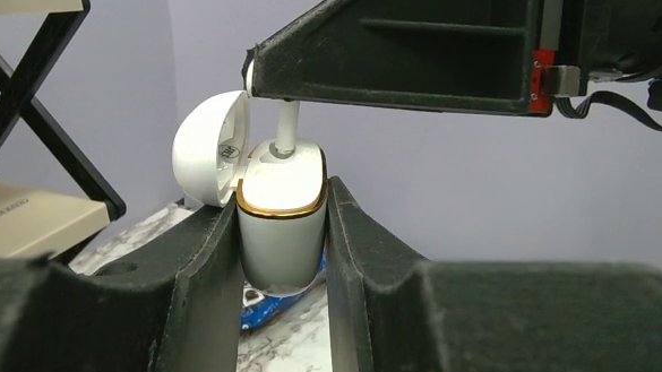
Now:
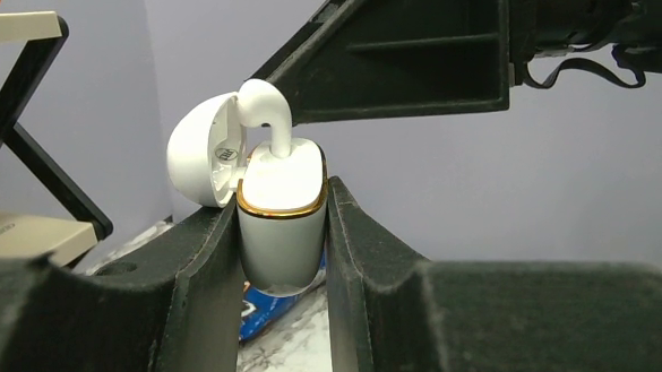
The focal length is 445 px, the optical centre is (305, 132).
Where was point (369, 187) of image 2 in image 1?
[385, 181]
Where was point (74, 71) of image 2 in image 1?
[93, 48]
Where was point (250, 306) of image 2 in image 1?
[259, 295]
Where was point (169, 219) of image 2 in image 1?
[181, 202]
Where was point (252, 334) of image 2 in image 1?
[260, 323]
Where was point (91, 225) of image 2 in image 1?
[104, 205]
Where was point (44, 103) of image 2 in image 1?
[62, 79]
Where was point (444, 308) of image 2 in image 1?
on the gripper
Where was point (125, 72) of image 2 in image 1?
[143, 52]
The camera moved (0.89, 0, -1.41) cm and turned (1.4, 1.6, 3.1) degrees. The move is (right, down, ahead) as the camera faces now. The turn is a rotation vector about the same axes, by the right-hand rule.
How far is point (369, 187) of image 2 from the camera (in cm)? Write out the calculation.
Same point in image 1: (385, 181)
Lens distortion: small
Corrected for the turn = (385, 181) rotated by (-1.4, -1.6, -3.1) degrees = (375, 188)
Shift in x = 375 − 369 = 6 px, too small to triangulate
Depth ≈ 76.1 cm
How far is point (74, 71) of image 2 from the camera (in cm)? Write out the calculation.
Same point in image 1: (93, 48)
Lens distortion: small
Corrected for the turn = (93, 48) rotated by (-1.4, -1.6, -3.1) degrees = (74, 70)
Shift in y = 70 − 71 = -1 px, too small to triangulate
Depth ≈ 72.5 cm
